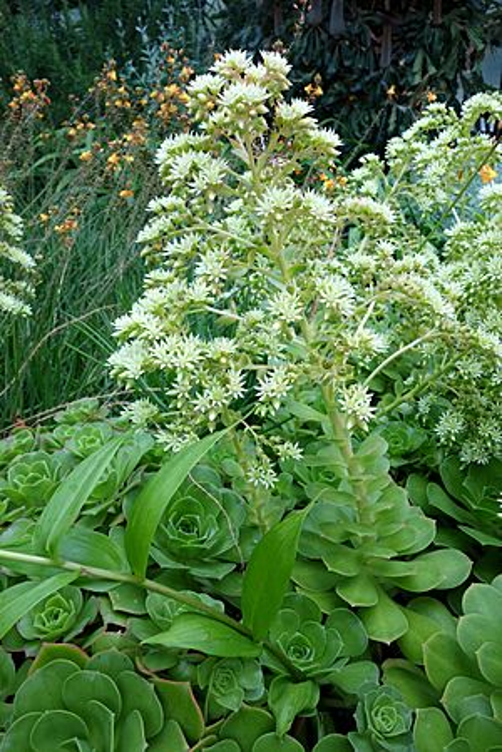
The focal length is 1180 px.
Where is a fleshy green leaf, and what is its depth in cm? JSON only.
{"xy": [159, 500], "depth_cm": 65.1}
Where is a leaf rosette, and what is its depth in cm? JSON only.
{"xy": [201, 527], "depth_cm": 78.0}
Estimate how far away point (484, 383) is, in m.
0.842
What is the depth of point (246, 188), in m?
0.748
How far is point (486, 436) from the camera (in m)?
0.813
